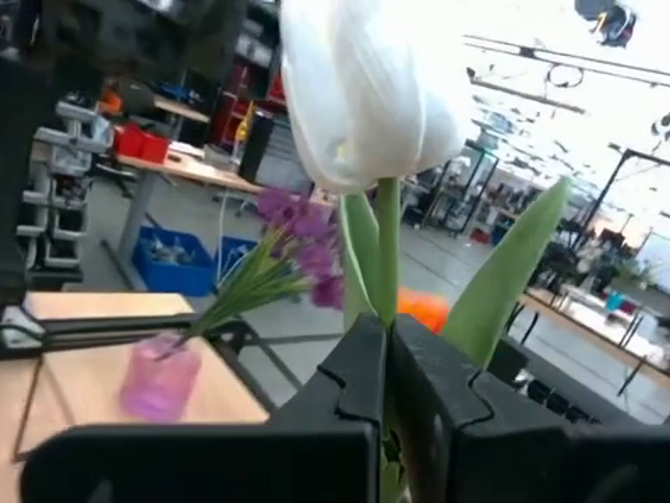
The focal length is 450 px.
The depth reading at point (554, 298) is 9.0 ft.
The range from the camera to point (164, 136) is 7.4 ft.
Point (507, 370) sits 8.6 ft from the camera.
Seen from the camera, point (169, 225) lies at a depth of 11.4 ft.
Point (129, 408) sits 1.5 ft from the camera.
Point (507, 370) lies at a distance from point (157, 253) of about 7.3 ft.
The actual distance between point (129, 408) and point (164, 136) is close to 6.7 ft.
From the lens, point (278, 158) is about 9.0 ft away.
